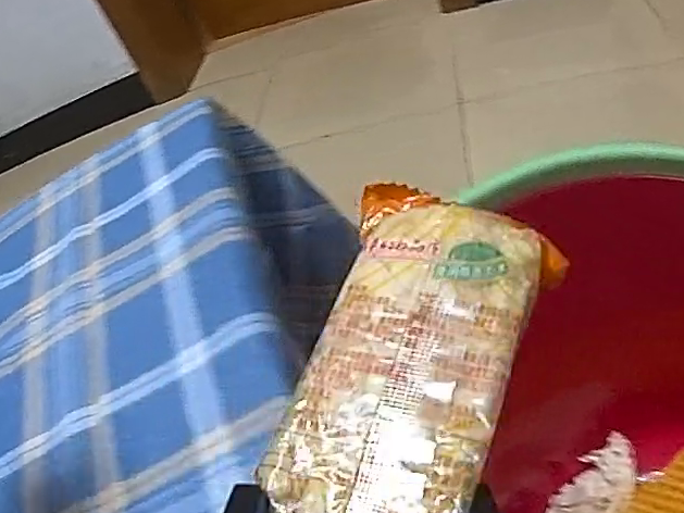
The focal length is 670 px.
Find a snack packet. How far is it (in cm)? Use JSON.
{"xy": [369, 474], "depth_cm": 11.6}
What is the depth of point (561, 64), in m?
1.31
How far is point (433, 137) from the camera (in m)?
1.29
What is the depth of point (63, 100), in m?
1.92
